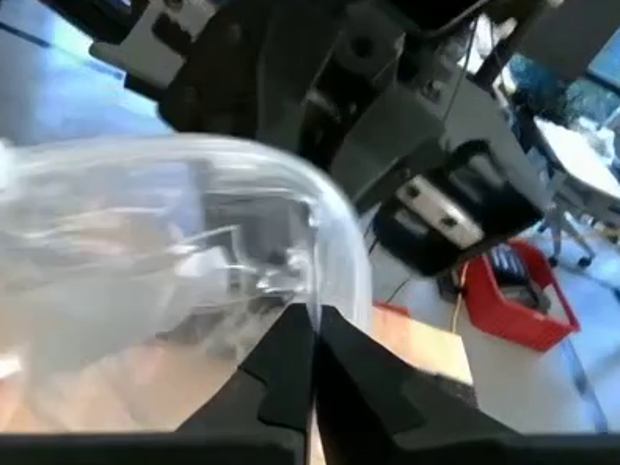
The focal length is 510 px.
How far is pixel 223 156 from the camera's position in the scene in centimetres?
11.6

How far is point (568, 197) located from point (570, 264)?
1401mm

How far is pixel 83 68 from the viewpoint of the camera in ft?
8.30

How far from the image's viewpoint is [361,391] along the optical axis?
0.07 metres

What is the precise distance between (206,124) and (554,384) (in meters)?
2.52

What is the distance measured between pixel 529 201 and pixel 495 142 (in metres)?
0.03

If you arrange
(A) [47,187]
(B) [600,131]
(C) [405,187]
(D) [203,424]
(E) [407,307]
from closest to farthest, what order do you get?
(D) [203,424]
(A) [47,187]
(C) [405,187]
(E) [407,307]
(B) [600,131]

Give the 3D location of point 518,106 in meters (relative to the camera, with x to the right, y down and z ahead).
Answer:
(0.994, -0.607, 2.538)

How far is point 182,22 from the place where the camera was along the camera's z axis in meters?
0.16

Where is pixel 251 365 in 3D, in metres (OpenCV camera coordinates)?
(-0.009, 0.020, 0.076)

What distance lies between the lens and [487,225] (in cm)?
20.1

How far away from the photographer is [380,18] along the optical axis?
158 mm

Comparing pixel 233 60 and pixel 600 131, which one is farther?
pixel 600 131

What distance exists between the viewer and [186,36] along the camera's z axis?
0.529ft

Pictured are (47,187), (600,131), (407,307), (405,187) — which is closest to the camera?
(47,187)

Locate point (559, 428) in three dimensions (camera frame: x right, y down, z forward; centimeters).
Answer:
(99.4, 78.5, 211.1)

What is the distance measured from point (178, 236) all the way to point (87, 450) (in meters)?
0.09

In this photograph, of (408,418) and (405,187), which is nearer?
(408,418)

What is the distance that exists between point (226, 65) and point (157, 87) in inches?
1.54

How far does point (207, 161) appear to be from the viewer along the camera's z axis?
0.383 feet

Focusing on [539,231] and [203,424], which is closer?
[203,424]

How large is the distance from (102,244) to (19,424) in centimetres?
43.0

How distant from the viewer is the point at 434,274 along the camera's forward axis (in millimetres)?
217
